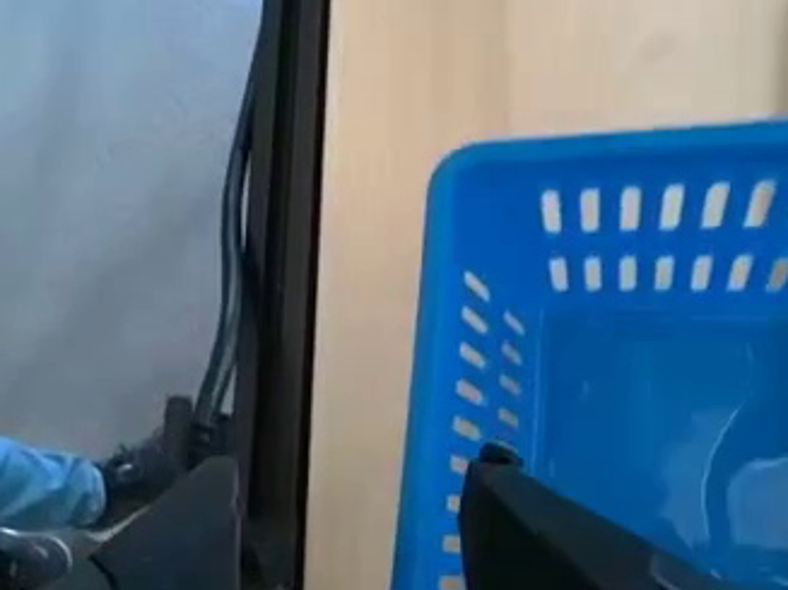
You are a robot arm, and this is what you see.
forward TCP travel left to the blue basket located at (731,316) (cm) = 6.6
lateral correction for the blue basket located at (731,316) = right
